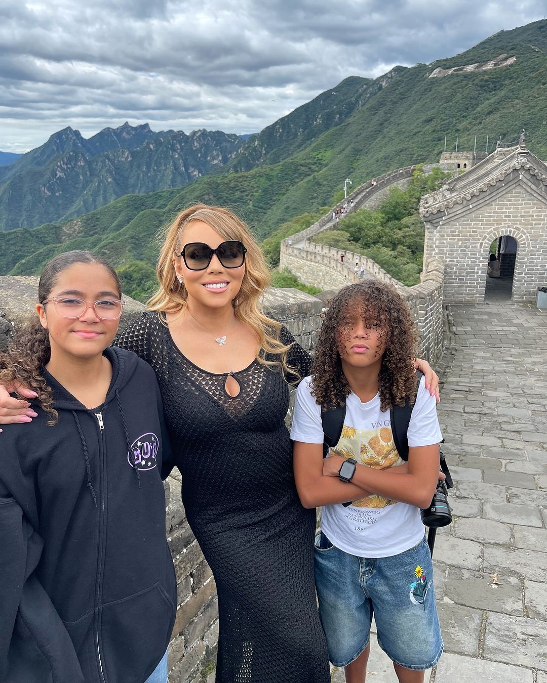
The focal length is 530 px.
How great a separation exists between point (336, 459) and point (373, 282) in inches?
27.1

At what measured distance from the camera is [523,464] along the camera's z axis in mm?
5270

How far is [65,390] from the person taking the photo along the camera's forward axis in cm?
141

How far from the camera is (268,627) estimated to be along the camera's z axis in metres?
1.76

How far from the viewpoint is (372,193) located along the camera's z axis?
39.0 metres

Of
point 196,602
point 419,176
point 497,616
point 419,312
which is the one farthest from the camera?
point 419,176

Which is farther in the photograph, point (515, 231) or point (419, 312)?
point (515, 231)

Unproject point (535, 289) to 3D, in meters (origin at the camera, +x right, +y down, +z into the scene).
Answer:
(7.03, -1.39, 14.09)

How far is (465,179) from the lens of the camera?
20312mm

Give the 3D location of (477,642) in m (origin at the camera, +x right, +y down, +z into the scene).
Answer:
(1.13, 1.67, 2.91)

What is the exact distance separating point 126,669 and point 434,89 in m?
88.1

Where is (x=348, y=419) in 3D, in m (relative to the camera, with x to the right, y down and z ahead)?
(0.28, 0.29, 1.99)

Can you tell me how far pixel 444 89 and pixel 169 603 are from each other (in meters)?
84.3

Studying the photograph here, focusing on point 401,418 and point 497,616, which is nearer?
point 401,418

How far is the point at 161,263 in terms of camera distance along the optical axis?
2041 mm

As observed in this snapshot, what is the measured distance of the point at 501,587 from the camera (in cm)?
341

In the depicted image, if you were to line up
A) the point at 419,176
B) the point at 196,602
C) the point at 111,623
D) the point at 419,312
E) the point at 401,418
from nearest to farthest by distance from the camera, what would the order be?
1. the point at 111,623
2. the point at 401,418
3. the point at 196,602
4. the point at 419,312
5. the point at 419,176

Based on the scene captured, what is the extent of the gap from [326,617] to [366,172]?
68.2m

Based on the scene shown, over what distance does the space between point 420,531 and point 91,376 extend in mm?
1373

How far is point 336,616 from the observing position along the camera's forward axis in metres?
2.03

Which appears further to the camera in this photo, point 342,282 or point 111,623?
point 342,282

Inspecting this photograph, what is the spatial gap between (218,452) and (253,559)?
0.39 meters

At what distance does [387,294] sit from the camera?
198cm
